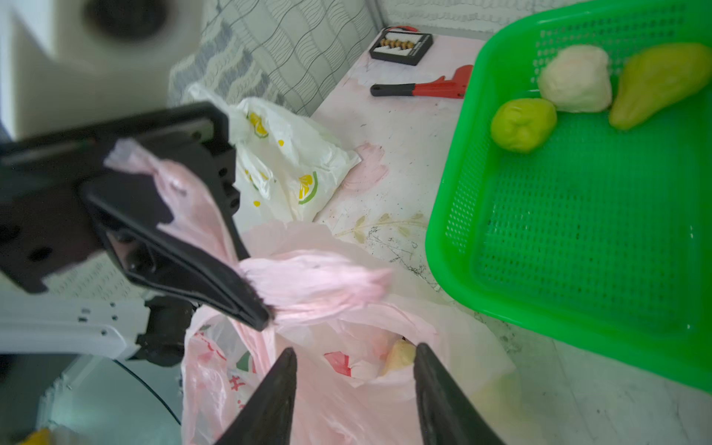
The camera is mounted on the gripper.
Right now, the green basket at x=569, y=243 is 13 in from the gripper tips.
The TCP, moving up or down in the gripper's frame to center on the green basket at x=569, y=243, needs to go 3 in down.
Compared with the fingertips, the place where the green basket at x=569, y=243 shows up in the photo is higher.
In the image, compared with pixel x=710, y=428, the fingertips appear higher.
